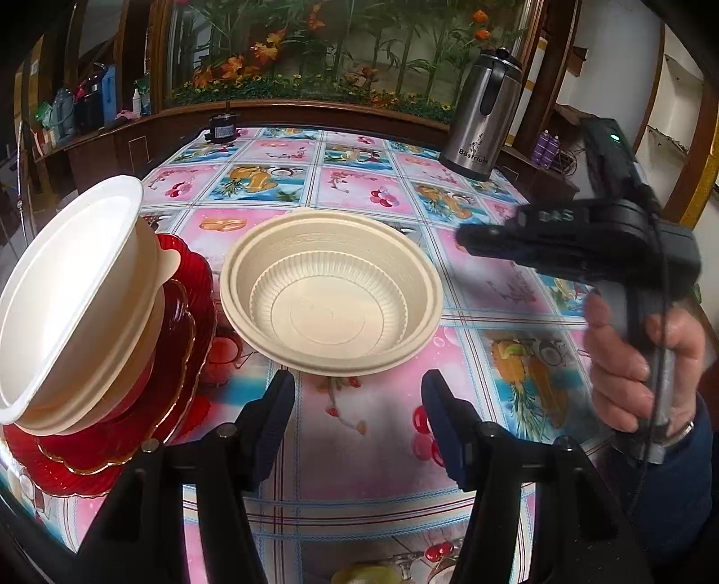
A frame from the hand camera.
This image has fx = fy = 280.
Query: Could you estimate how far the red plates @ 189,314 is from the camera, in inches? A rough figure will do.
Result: about 6 inches
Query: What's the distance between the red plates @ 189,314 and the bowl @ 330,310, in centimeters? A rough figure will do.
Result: about 10 centimeters
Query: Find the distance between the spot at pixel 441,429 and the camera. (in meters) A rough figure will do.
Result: about 0.09 meters
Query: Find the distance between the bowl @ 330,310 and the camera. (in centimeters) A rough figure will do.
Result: about 20 centimeters
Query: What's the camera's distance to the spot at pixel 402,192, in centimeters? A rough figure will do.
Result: about 38 centimeters
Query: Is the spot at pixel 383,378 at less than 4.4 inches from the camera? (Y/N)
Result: N
